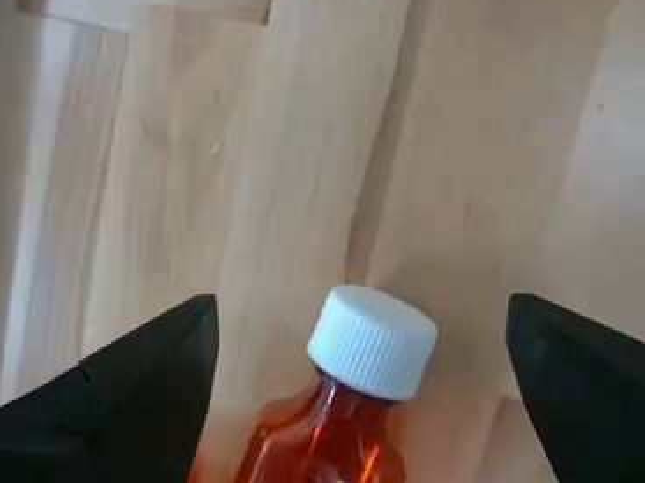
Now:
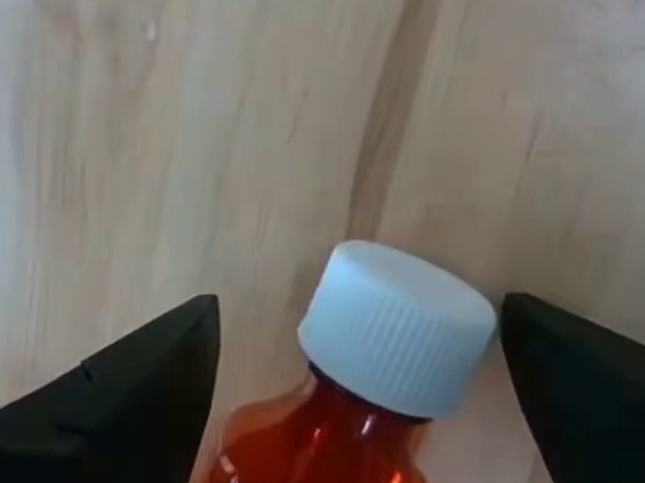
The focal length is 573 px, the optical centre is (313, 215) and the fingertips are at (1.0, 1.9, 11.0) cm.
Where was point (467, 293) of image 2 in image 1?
[418, 315]
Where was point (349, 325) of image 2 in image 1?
[340, 338]
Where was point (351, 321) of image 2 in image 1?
[341, 336]
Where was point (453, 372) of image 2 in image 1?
[412, 368]
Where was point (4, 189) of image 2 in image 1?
[115, 260]
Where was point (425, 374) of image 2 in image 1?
[391, 370]
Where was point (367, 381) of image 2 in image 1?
[353, 376]
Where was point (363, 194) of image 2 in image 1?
[354, 257]
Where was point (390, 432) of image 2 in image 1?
[372, 412]
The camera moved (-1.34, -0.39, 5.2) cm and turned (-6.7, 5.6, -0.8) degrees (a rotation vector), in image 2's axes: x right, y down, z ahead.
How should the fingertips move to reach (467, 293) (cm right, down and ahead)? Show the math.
In image 1: (418, 315)
Lens distortion: small
With the camera's turn undone = (418, 315) rotated by (6.7, -5.6, 0.8) degrees = (359, 247)
Disparity in x = 359 - 467 = -108 px
Pixels from centre = 359 - 313 = 46 px
Depth = (focal length · move right - pixels from centre · move ahead) / disparity = (573 · (-1.34) - 46 · 5.2) / (-108) = (-767.82 - 239.2) / (-108) = -1007.02 / (-108) = 9.3 cm
Right of the camera = (x - centre x) · depth / focal length = (467 - 313) · 9.3 / 573 = 2.5 cm
Down from the camera = (y - centre y) · depth / focal length = (293 - 215) · 9.3 / 573 = 1.3 cm
Offset = (right, down, depth) - fingertips = (2.5, 1.3, 9.3) - (1.0, 1.9, 11.0) = (1.5, -0.6, -1.7) cm
Between the fingers? maybe
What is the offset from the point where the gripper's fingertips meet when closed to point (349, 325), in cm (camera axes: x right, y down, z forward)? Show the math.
In image 1: (340, 338)
Lens distortion: small
With the camera's turn undone = (340, 338) rotated by (6.7, -5.6, 0.8) degrees = (283, 269)
Disparity in x = 283 - 349 = -66 px
Pixels from centre = 283 - 313 = -30 px
Depth = (focal length · move right - pixels from centre · move ahead) / disparity = (573 · (-1.34) - (-30) · 5.2) / (-66) = (-767.82 - (-156)) / (-66) = -611.82 / (-66) = 9.3 cm
Right of the camera = (x - centre x) · depth / focal length = (349 - 313) · 9.3 / 573 = 0.6 cm
Down from the camera = (y - centre y) · depth / focal length = (325 - 215) · 9.3 / 573 = 1.8 cm
Offset = (right, down, depth) - fingertips = (0.6, 1.8, 9.3) - (1.0, 1.9, 11.0) = (-0.4, -0.1, -1.7) cm
Between the fingers? yes
